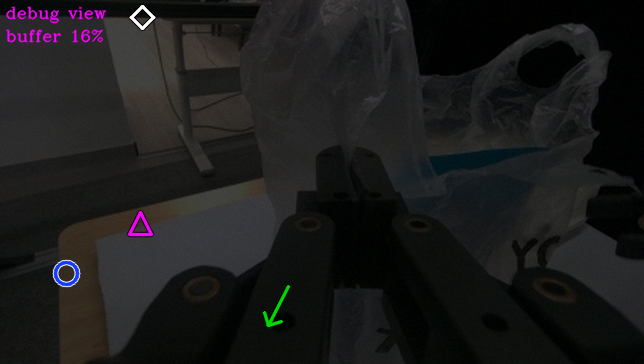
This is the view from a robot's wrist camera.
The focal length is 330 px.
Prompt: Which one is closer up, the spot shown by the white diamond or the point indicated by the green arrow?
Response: The point indicated by the green arrow.

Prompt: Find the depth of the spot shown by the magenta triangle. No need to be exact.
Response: 470 millimeters.

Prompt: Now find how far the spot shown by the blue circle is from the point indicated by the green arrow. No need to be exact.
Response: 466 millimeters.

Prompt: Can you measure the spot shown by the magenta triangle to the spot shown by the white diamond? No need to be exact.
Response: 693 millimeters.

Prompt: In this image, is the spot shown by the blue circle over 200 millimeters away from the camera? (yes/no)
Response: Yes.

